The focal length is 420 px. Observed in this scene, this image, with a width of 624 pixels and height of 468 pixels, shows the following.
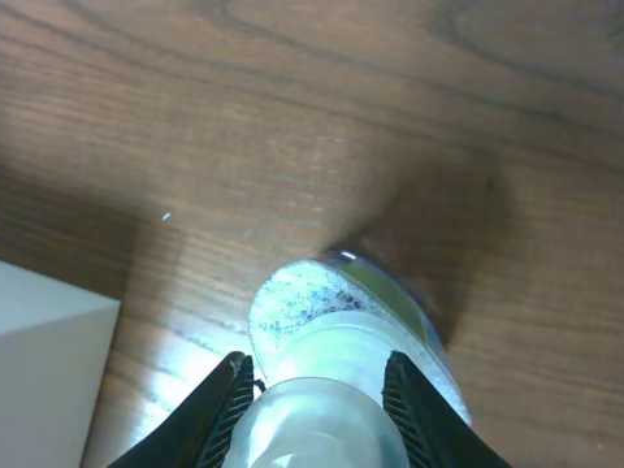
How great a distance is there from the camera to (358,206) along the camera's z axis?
0.760ft

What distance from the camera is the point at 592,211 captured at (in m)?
0.21

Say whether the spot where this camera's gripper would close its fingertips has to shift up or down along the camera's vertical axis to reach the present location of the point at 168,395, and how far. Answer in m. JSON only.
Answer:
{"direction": "down", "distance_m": 0.062}

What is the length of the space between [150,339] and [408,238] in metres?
0.16

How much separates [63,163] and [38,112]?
0.124ft

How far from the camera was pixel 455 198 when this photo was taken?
0.731ft

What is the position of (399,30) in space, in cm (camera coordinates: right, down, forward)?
(4.8, -11.1, 22.8)

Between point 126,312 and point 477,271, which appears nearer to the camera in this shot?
point 477,271

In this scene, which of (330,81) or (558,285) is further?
(330,81)

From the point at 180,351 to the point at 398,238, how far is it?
0.469 ft

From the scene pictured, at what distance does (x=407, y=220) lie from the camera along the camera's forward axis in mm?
227

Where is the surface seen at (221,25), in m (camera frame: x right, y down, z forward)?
(-0.053, -0.123, 0.246)

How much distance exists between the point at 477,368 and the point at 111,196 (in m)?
0.23

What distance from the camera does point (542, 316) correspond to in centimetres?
21.5

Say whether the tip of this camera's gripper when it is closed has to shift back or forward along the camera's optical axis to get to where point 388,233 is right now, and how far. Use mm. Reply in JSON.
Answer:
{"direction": "forward", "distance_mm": 134}

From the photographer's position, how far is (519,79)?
21.8 cm

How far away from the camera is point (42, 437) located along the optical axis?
21.1cm

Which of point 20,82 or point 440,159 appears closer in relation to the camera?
point 440,159

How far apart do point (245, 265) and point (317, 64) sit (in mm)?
121

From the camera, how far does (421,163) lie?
22.6 cm

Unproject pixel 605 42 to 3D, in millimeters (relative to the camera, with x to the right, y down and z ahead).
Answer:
(149, -97, 211)

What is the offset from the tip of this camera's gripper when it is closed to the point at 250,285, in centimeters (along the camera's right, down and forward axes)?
(-3.5, -0.5, 14.7)

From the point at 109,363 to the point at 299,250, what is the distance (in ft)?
0.45

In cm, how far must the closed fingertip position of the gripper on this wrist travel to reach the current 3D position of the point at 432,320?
14.5

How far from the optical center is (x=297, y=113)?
9.36 inches
